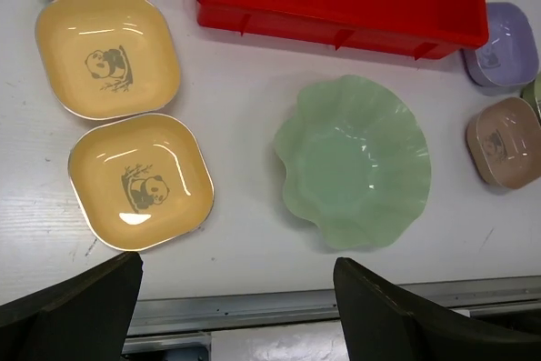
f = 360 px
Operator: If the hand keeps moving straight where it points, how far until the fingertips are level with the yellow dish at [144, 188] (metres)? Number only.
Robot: 0.217
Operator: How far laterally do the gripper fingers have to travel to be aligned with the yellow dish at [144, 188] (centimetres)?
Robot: left by 12.2
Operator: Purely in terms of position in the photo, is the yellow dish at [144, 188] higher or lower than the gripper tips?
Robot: higher
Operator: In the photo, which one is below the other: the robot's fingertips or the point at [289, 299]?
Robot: the point at [289, 299]
